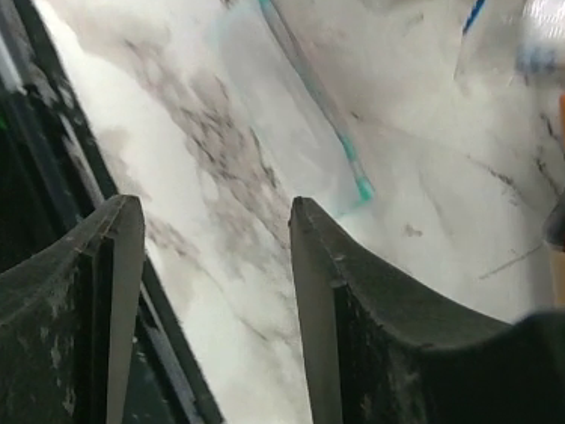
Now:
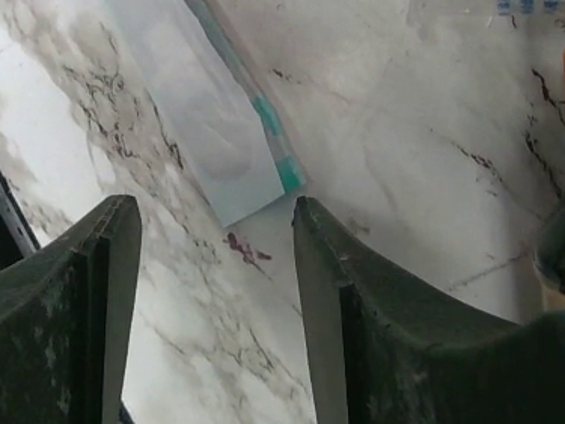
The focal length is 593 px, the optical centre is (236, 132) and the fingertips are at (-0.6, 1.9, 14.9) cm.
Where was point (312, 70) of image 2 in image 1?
[381, 113]
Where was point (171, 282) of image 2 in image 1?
[259, 280]
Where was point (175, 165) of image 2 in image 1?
[269, 185]
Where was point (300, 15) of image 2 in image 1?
[374, 74]
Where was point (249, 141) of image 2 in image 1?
[332, 165]
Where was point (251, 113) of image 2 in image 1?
[336, 144]
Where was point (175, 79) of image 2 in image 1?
[276, 119]
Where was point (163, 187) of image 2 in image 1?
[258, 203]
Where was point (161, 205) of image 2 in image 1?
[256, 217]
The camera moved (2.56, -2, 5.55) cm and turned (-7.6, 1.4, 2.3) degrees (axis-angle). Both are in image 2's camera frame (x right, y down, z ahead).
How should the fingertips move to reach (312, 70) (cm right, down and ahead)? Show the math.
Match in image 1: (381, 113)
Lens distortion: small
Without the rotation = (381, 113) rotated by (7.6, -1.4, -2.3) degrees = (365, 28)
Shift in x = 365 - 312 = 53 px
Pixels from centre = 365 - 236 = 129 px
Depth = (focal length · move right - pixels from centre · move ahead) / shift = (593 · 2.56 - 129 · 5.55) / 53 = (1518.08 - 715.95) / 53 = 802.13 / 53 = 15.1 cm
Right of the camera = (x - centre x) · depth / focal length = (312 - 236) · 15.1 / 593 = 1.9 cm
Down from the camera = (y - centre y) · depth / focal length = (70 - 132) · 15.1 / 593 = -1.6 cm
Offset = (right, down, depth) - fingertips = (1.9, -1.6, 15.1) - (-0.6, 1.9, 14.9) = (2.5, -3.5, 0.2) cm
If I closed now, would that point be between the fingertips? no
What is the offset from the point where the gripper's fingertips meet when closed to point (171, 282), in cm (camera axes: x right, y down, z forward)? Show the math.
Match in image 1: (259, 280)
Lens distortion: small
Without the rotation = (259, 280) rotated by (7.6, -1.4, -2.3) degrees = (248, 198)
Shift in y = 198 - 282 = -84 px
Pixels from centre = 198 - 132 = 66 px
Depth = (focal length · move down - pixels from centre · move ahead) / shift = (593 · (-2) - 66 · 5.55) / (-84) = (-1186 - 366.3) / (-84) = -1552.3 / (-84) = 18.5 cm
Right of the camera = (x - centre x) · depth / focal length = (171 - 236) · 18.5 / 593 = -2.0 cm
Down from the camera = (y - centre y) · depth / focal length = (282 - 132) · 18.5 / 593 = 4.7 cm
Offset = (right, down, depth) - fingertips = (-2.0, 4.7, 18.5) - (-0.6, 1.9, 14.9) = (-1.4, 2.8, 3.6) cm
If I closed now, would that point be between the fingertips? no
